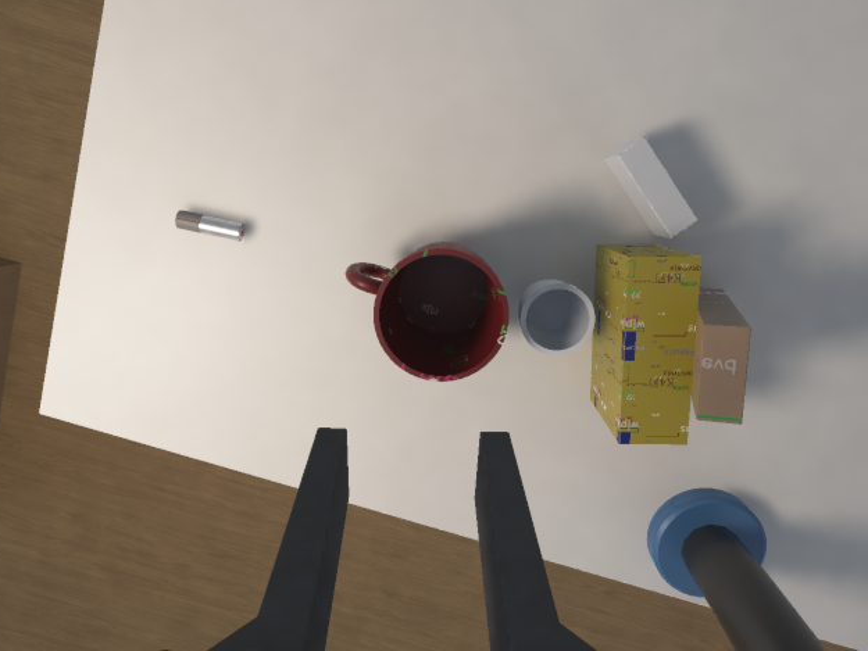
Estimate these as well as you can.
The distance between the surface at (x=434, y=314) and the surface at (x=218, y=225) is 18 centimeters.
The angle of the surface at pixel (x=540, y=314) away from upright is 90 degrees.
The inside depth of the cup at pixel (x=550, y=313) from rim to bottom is 5 centimeters.
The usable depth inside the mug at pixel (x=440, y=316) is 10 centimeters.
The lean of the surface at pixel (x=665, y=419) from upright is 90 degrees.
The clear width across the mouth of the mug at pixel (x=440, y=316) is 8 centimeters.
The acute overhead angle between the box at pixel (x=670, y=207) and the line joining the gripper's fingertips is 52 degrees.
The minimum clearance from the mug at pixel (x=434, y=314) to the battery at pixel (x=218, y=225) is 10 centimeters.
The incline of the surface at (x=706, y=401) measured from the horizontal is 18 degrees.
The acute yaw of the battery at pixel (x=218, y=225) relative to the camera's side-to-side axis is 12 degrees.
